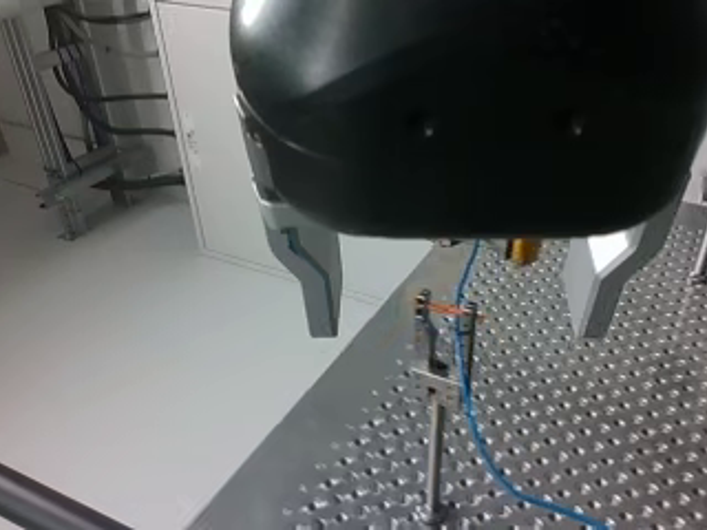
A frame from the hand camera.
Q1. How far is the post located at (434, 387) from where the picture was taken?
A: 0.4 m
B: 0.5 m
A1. A

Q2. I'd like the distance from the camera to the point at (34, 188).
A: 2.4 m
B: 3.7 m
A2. A

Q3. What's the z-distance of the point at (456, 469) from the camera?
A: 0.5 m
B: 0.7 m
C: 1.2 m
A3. A

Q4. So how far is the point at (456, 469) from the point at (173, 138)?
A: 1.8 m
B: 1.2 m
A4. A

